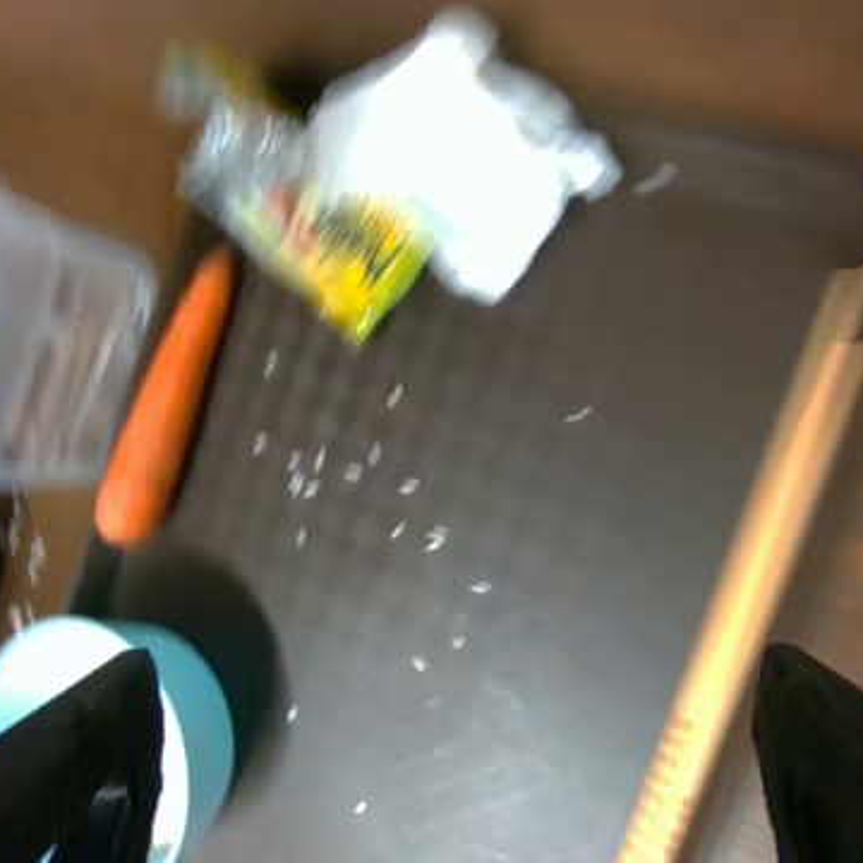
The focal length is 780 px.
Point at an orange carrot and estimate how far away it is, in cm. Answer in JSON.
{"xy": [154, 435], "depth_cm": 34.5}
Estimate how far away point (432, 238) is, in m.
0.310
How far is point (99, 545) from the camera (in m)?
0.379
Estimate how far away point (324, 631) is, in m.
0.333
